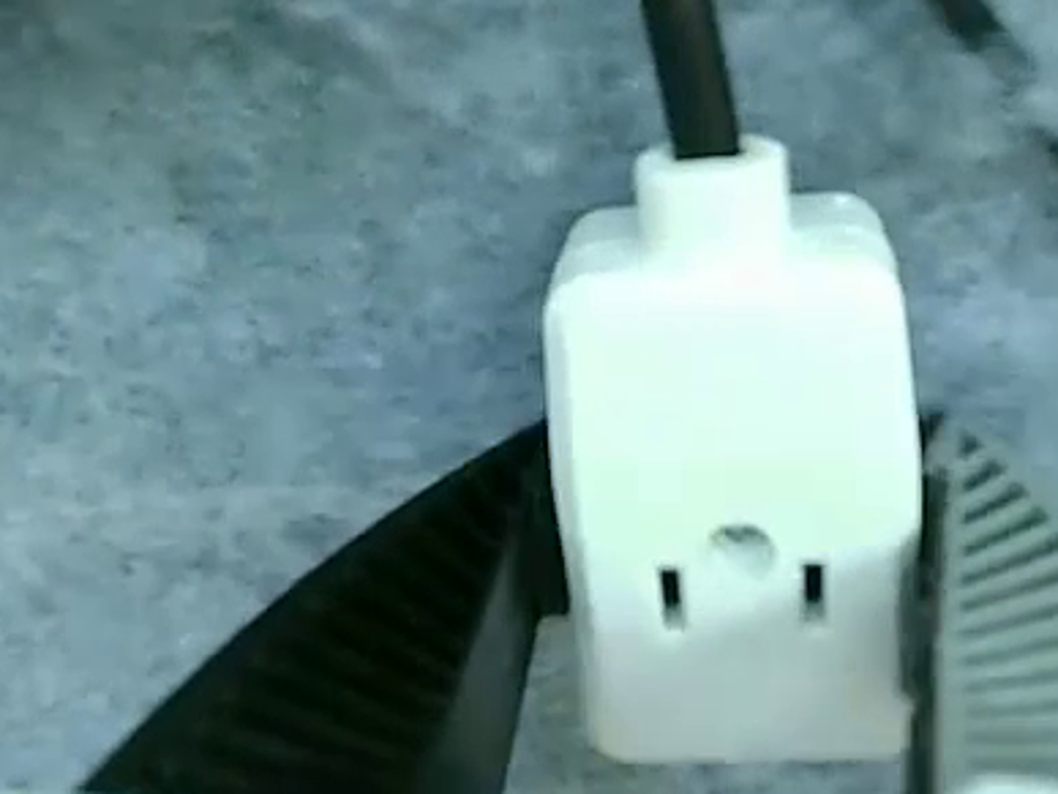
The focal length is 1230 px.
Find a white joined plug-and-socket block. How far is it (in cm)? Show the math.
Pixel: (732, 391)
Endpoints: (551, 466), (918, 440)
Span in pixels = sqrt((918 - 551)^2 + (466 - 440)^2) = 368 px
True span ≈ 3.2 cm
Distance from the camera = focal length * true span / span in pixels = 1230 * 3.2 / 368 = 10.7 cm
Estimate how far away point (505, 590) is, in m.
0.11
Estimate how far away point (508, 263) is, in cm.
12.7
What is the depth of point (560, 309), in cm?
10.4
